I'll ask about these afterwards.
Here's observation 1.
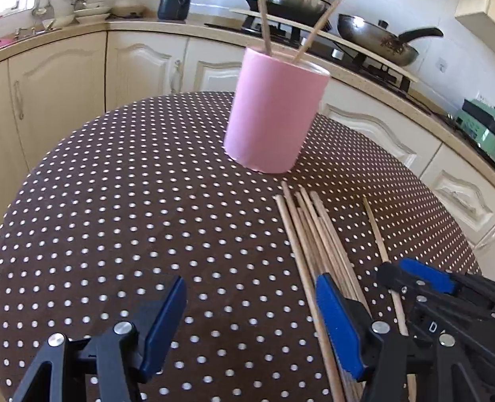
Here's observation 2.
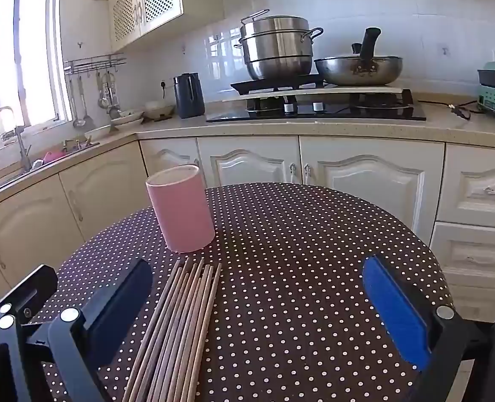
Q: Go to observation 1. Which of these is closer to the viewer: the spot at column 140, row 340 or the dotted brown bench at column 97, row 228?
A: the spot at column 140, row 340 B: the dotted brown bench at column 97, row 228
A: A
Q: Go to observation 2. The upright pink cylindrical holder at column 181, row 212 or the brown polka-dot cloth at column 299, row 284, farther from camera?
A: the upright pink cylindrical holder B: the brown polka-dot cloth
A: A
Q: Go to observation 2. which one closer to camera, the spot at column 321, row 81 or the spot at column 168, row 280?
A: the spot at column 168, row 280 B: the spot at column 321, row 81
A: A
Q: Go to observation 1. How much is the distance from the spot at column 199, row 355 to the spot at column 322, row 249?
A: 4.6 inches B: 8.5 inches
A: A
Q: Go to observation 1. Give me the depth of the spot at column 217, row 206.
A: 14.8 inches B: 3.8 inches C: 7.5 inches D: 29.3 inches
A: C
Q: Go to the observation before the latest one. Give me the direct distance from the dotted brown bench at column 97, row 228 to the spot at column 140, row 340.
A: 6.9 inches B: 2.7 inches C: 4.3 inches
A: C
